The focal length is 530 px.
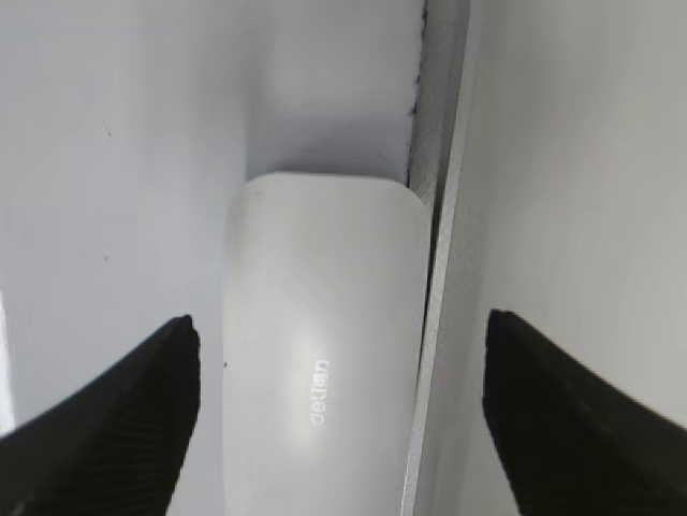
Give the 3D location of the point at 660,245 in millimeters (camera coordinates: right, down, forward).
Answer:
(117, 3, 198)

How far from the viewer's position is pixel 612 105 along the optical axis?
7.25 inches

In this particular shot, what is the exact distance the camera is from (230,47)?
175 millimetres

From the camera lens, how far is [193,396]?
0.373 feet

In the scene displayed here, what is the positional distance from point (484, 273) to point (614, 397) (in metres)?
0.118

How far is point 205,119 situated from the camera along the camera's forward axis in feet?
0.597

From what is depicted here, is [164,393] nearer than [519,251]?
Yes

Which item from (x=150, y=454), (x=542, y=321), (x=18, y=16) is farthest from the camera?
(x=542, y=321)

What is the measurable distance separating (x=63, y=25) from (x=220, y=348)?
0.411 ft

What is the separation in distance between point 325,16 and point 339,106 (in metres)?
0.029

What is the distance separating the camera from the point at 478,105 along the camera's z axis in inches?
7.25

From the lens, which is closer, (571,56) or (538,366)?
(538,366)

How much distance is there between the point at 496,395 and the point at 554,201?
4.09 inches

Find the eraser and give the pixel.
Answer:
[321,344]

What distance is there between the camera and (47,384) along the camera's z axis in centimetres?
21.2

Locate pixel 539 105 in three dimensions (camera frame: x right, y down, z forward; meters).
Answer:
(0.068, -0.046, 0.185)

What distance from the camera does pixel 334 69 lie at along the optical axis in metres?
0.177

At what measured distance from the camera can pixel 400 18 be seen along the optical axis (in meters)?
0.173
